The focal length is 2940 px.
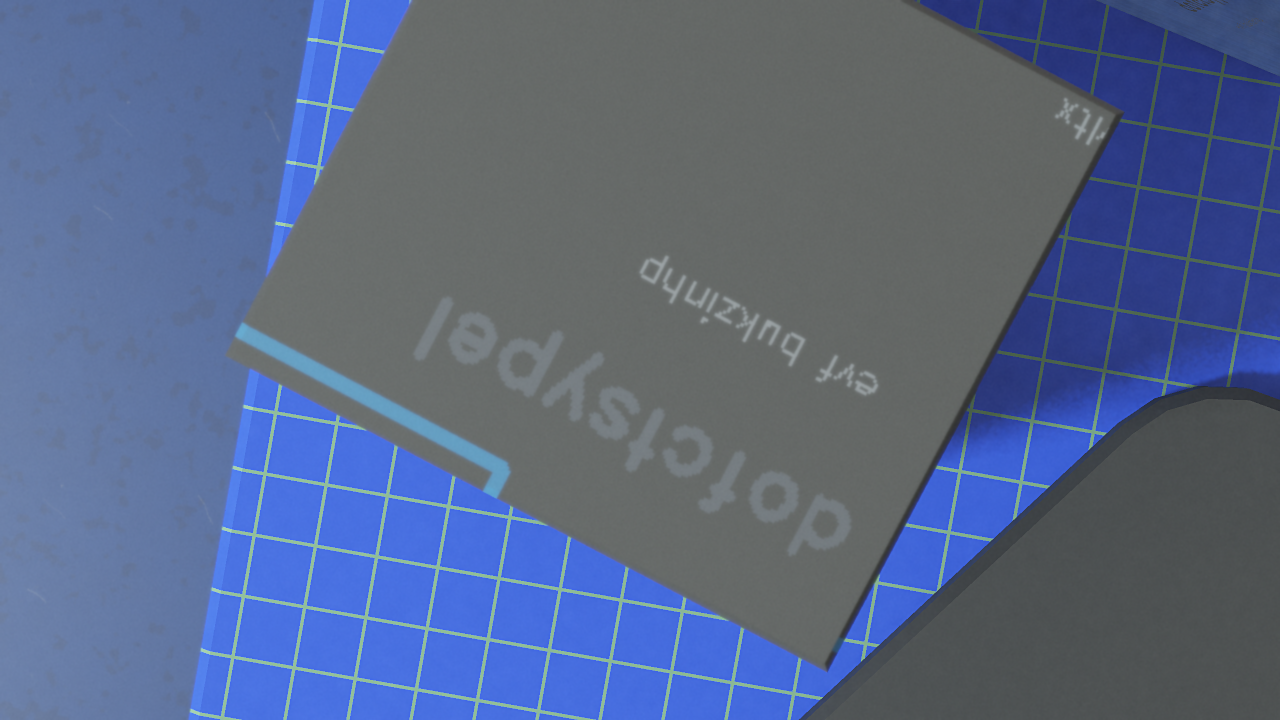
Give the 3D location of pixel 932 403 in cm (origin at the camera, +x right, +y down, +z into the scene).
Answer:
(3.0, 0.5, 30.6)

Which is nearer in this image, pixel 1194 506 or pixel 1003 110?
pixel 1003 110

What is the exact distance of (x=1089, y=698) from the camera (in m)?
0.518

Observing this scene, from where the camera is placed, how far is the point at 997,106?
1.001 feet

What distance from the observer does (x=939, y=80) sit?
1.001 ft

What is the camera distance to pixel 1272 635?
0.518 m

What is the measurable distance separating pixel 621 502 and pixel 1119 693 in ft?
0.766

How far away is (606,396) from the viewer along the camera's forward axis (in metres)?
0.306

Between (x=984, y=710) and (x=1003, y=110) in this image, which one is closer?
(x=1003, y=110)

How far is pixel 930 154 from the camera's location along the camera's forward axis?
305 mm

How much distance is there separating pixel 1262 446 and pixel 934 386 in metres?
0.226

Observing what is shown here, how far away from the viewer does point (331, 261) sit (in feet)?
1.002

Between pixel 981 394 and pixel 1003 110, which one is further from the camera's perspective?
pixel 981 394

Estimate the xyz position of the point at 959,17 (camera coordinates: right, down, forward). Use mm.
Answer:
(57, -61, 525)

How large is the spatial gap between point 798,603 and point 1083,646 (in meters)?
0.222

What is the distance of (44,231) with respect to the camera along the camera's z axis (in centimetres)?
145.0

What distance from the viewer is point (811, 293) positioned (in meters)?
0.306

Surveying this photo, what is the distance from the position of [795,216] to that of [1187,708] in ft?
0.788

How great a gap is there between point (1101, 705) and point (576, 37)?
24.9 centimetres

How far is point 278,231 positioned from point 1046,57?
141 mm

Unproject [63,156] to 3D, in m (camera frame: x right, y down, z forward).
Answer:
(-0.284, -0.100, 1.449)
